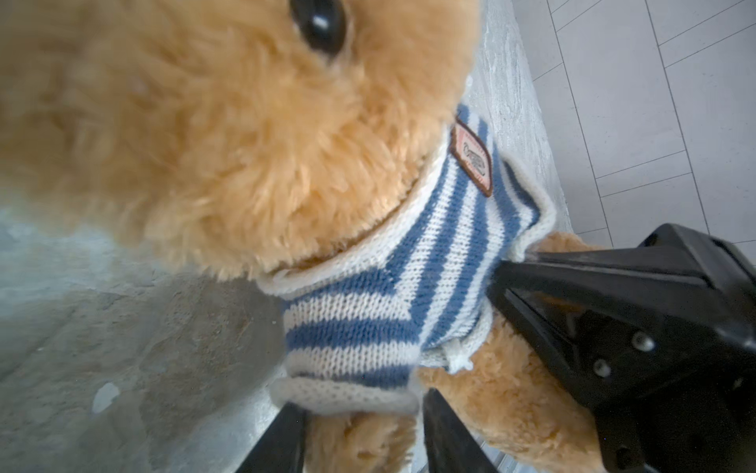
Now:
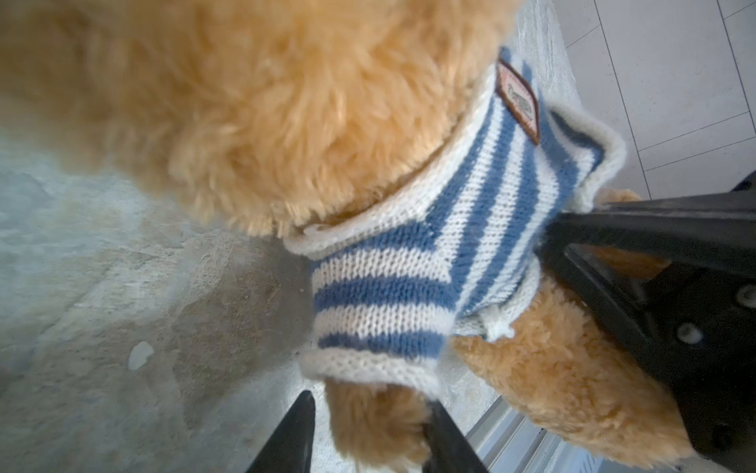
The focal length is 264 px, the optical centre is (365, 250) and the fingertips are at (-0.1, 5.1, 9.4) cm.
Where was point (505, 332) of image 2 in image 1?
[465, 365]
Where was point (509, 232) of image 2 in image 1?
[463, 276]
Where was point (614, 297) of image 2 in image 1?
[547, 333]
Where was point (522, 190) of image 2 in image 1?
[474, 240]
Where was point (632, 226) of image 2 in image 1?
[553, 277]
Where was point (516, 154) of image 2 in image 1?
[468, 208]
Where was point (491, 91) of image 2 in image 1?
[444, 156]
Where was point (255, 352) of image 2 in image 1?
[225, 386]
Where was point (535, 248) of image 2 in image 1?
[487, 288]
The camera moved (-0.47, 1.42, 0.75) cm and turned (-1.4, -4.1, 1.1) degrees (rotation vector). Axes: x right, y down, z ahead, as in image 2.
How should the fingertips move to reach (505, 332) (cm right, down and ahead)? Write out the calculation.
In image 1: (465, 365)
Lens distortion: small, but non-square pixels can throw off triangulation
Depth by eye: about 11.8 cm
Right of the camera: about 6.3 cm
Down from the camera: about 3.4 cm
From the fingertips = (right, down, depth) - fingertips = (6.3, 3.4, 11.8) - (-0.1, 5.1, 9.4) = (6.4, -1.7, 2.4) cm
Between the fingers? no
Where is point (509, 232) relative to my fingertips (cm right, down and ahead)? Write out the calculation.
In image 1: (463, 276)
Lens distortion: small
Without the rotation = (463, 276) rotated by (1.4, 4.1, -1.1) degrees = (485, 268)
Shift in y = 268 - 232 = 36 px
Pixels from centre = 268 - 250 = 18 px
Depth = (focal length * move down - pixels from centre * move ahead) / shift = (264 * 1.42 - 18 * 0.75) / 36 = (374.88 - 13.5) / 36 = 361.38 / 36 = 10.0 cm
Right of the camera = (x - centre x) * depth / focal length = (509 - 365) * 10.0 / 264 = 5.5 cm
Down from the camera = (y - centre y) * depth / focal length = (232 - 250) * 10.0 / 264 = -0.7 cm
From the fingertips = (right, down, depth) - fingertips = (5.5, -0.7, 10.0) - (-0.1, 5.1, 9.4) = (5.6, -5.8, 0.6) cm
Between the fingers? no
